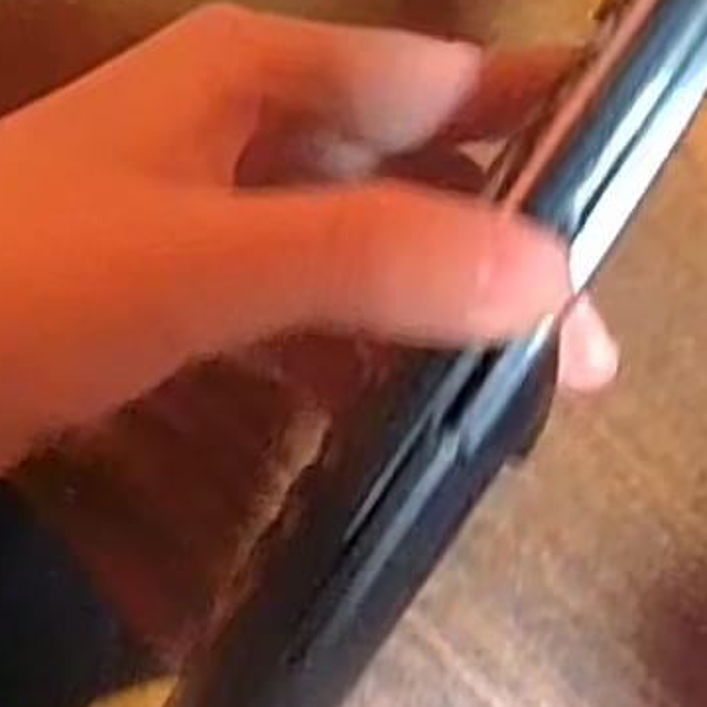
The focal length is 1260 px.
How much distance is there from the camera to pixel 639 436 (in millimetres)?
266

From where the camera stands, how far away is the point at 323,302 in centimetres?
14.8

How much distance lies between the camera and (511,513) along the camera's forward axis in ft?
0.848

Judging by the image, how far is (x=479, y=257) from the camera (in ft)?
0.495

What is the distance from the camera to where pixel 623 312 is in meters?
0.270

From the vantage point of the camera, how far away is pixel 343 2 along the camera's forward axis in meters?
0.279

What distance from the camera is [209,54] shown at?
178mm

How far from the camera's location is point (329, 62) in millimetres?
183

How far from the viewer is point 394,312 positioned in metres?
0.149
